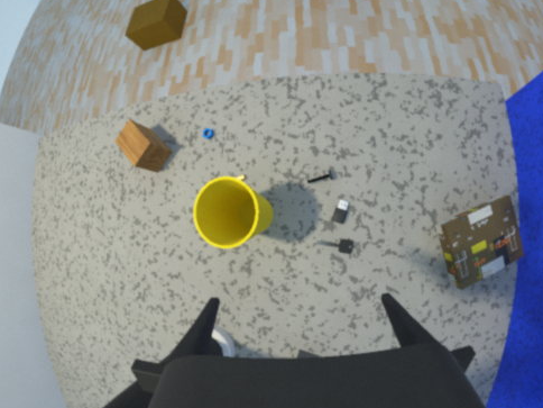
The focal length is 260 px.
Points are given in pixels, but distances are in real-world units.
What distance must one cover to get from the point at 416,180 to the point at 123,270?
1.798 ft

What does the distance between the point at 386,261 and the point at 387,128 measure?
0.643 feet

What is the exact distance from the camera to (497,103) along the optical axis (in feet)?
1.006

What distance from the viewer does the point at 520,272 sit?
343mm

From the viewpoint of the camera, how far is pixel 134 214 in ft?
1.512

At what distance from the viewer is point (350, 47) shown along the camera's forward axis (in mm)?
1028

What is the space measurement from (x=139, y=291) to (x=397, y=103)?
0.563 meters

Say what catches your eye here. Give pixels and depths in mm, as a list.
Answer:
- block (143, 146): 385 mm
- cup (230, 212): 377 mm
- box (480, 241): 277 mm
- key (341, 245): 362 mm
- bolt (321, 178): 369 mm
- nut (205, 132): 424 mm

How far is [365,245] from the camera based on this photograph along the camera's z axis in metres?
0.357

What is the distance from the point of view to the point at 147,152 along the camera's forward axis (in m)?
0.391

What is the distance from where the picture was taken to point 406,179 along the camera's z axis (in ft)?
1.137

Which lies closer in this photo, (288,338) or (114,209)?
(288,338)

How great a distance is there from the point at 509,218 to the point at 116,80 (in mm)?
1942

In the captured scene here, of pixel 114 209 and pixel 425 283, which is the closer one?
pixel 425 283

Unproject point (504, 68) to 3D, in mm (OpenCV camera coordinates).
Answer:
(1155, -682, 822)

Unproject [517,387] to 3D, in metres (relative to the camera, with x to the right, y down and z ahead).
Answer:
(0.467, 0.361, 0.256)

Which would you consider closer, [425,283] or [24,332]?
[425,283]

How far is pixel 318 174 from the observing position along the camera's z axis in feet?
1.245
